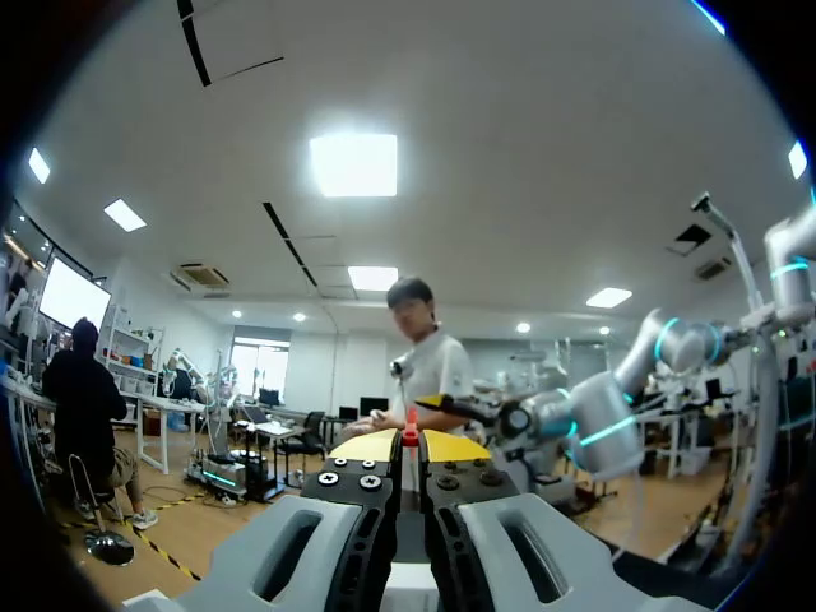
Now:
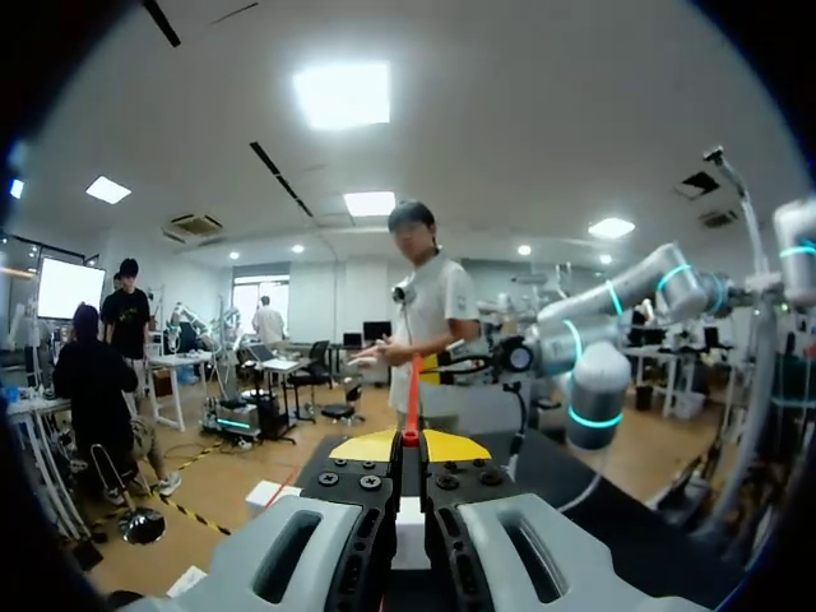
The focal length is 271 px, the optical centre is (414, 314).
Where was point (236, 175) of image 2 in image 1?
[246, 233]
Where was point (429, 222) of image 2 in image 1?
[427, 298]
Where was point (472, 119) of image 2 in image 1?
[474, 196]
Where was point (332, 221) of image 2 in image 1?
[335, 292]
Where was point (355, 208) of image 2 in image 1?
[358, 281]
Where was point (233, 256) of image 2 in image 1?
[236, 315]
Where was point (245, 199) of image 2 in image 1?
[253, 259]
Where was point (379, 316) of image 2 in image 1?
[376, 393]
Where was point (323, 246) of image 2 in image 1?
[325, 317]
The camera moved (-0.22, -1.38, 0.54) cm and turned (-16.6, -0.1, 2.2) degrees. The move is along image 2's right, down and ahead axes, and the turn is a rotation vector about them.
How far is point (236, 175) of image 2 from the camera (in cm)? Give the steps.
In image 1: (246, 233)
Lens distortion: too large to triangulate
Depth by eye ≈ 202.0 cm
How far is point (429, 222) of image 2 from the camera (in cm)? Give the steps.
In image 1: (427, 298)
Lens distortion: small
Corrected for the turn = (427, 298) rotated by (16.6, 0.1, -2.2) degrees = (426, 215)
Parallax in y = 215 − 222 = -7 px, too small to triangulate
Depth by eye ≈ 106.8 cm
